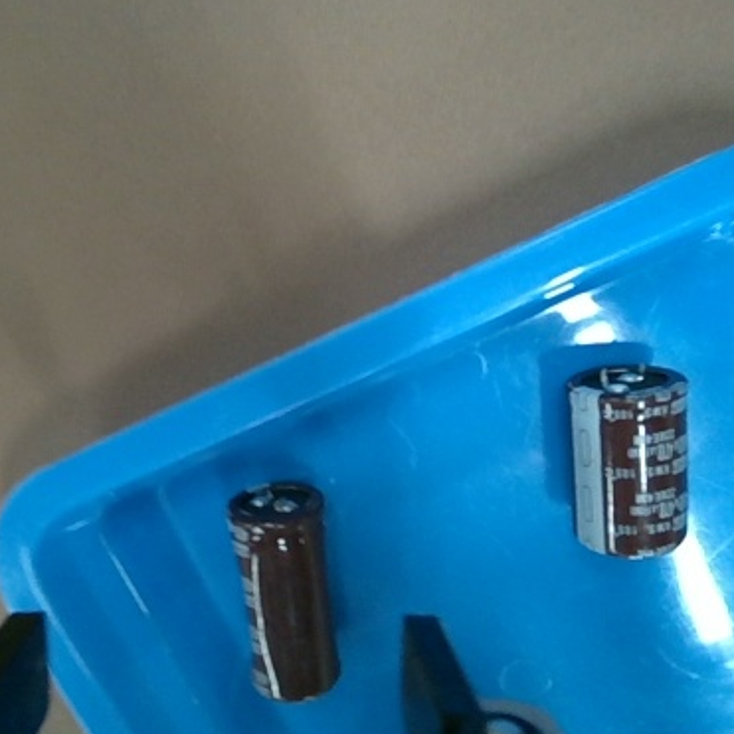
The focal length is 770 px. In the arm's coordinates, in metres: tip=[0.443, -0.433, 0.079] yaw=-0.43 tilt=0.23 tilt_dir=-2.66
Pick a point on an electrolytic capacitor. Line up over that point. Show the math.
Electrolytic capacitor: pixel (287, 588)
Spot straight below the gripper: (262, 547)
Offset right in the image: about 0.007 m
Offset up in the image: about -0.013 m
Image right, in the arm's axes = (cos(yaw), sin(yaw)) = (cos(-0.43), sin(-0.43)) = (0.909, -0.417)
Image up, in the arm's axes = (-sin(yaw), cos(yaw)) = (0.417, 0.909)
Move = offset right * image right + offset up * image up = 0.007 * (0.909, -0.417) + (-0.013) * (0.417, 0.909) = (0.001, -0.015) m
New position = tip + move = (0.443, -0.433) + (0.001, -0.015) = (0.444, -0.448) m
Length of the move = sqrt(0.001^2 + (-0.015)^2) = 0.015 m
Lined up before moving (within 0.02 m)? 0.015 < 0.02, so yes
